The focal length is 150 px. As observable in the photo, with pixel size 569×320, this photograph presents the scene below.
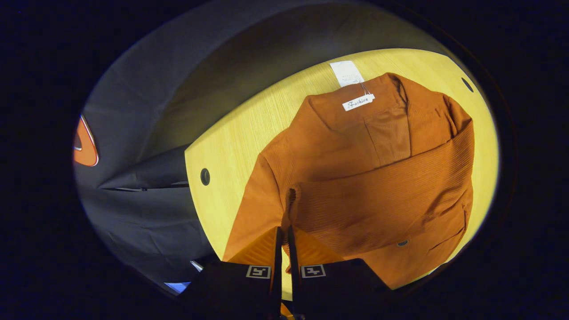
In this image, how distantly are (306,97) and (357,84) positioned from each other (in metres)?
0.100

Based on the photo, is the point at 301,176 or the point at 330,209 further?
the point at 301,176

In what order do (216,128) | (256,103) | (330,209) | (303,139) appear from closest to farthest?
(330,209), (303,139), (256,103), (216,128)

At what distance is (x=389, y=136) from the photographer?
17.4 cm

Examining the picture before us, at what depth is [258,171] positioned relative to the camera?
0.283 m

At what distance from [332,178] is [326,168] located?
22 millimetres

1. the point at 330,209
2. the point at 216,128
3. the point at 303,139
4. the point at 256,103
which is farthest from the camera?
the point at 216,128

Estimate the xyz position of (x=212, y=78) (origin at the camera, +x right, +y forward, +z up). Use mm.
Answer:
(-112, 160, 148)

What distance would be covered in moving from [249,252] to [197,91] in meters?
0.257

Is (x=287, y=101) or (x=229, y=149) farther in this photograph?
(x=229, y=149)

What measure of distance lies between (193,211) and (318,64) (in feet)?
2.980

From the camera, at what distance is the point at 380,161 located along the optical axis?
179 millimetres

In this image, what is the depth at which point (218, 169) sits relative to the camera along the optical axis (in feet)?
1.189

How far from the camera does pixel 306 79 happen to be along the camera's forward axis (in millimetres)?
248

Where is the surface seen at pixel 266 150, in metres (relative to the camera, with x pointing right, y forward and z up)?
(-0.037, 0.273, 0.029)

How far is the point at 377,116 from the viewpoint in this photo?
184mm

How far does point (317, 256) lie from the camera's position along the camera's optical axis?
8.0 centimetres

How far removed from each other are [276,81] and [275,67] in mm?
63

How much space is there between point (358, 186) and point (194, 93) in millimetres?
305

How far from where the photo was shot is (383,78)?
0.165 meters

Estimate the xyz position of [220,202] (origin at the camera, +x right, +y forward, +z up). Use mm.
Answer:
(-187, 366, -127)

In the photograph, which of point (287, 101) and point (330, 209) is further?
point (287, 101)

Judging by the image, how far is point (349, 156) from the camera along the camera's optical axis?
20.2 cm
